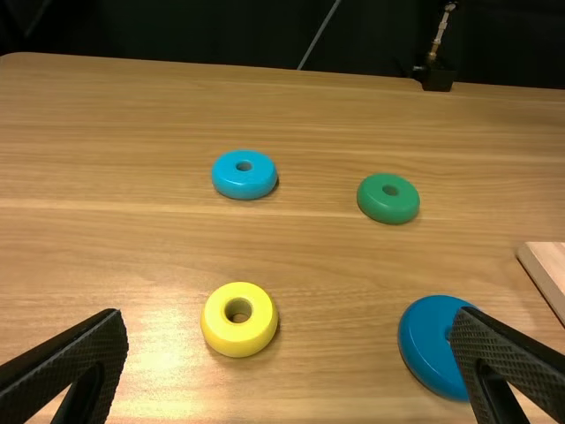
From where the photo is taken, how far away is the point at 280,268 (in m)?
0.267

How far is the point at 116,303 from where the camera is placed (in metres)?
0.234

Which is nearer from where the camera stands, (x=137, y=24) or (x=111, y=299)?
(x=111, y=299)

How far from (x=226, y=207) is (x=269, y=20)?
0.401m

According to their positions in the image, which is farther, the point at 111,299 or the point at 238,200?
the point at 238,200

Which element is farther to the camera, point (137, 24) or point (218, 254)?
point (137, 24)

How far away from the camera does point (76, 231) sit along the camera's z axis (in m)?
0.278

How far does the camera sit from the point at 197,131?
0.409m

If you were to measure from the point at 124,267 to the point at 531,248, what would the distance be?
320 millimetres

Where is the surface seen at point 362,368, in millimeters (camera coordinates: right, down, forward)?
(48, 99, 214)

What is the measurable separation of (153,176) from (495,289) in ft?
1.044

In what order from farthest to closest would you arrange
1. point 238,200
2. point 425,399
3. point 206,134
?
point 206,134 → point 238,200 → point 425,399

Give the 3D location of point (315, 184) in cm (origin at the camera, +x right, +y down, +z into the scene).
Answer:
(3.0, -2.7, 35.0)

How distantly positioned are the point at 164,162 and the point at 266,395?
0.827 ft

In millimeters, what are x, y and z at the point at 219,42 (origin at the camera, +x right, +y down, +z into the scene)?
(-113, -287, 588)

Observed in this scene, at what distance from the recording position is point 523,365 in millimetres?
61

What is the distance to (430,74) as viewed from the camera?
543 mm

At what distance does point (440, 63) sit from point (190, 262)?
1.723 ft

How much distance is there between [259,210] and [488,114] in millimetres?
407

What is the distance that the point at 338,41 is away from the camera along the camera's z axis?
2.044ft

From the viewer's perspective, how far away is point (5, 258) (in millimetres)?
253

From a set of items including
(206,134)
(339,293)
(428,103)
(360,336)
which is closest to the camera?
(360,336)

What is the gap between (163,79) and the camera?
0.511 meters
